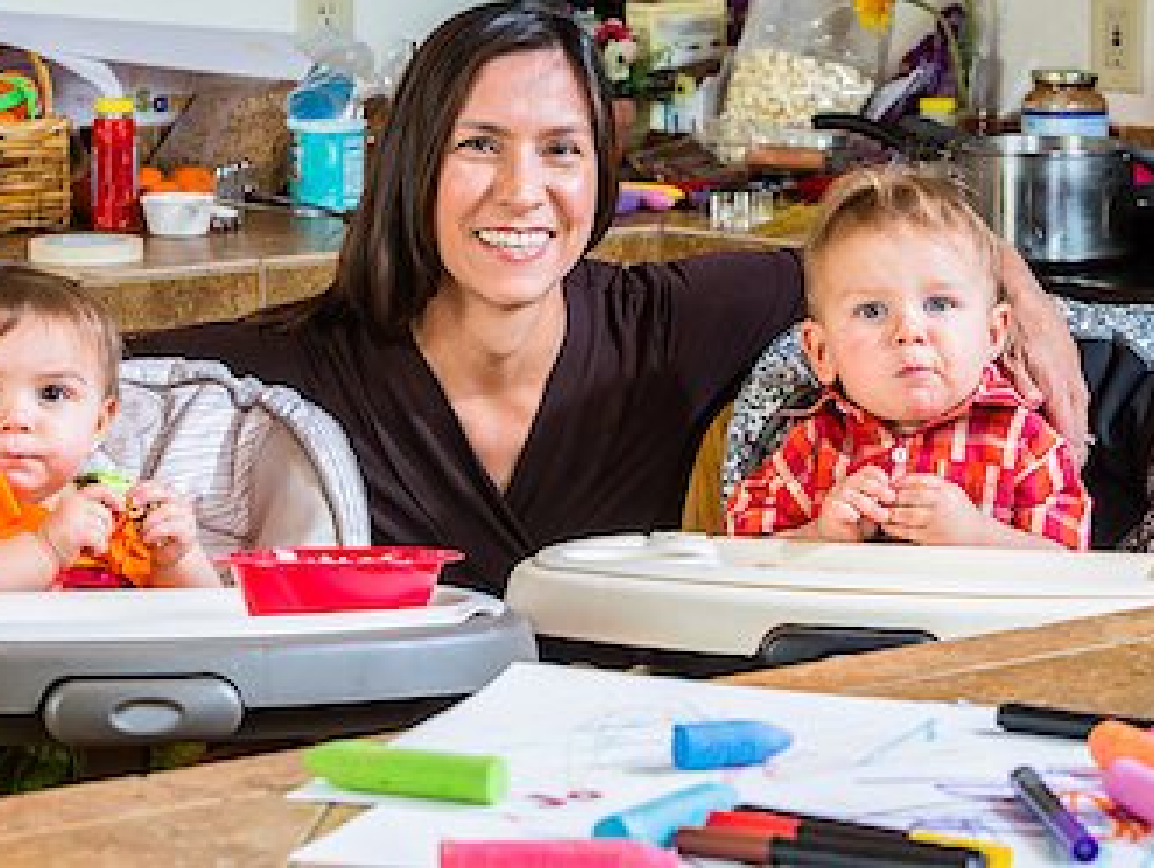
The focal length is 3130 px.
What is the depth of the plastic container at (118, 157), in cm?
423.0
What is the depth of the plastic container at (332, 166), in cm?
442.2
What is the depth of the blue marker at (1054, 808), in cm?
147.6
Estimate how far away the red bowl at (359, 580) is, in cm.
208.8
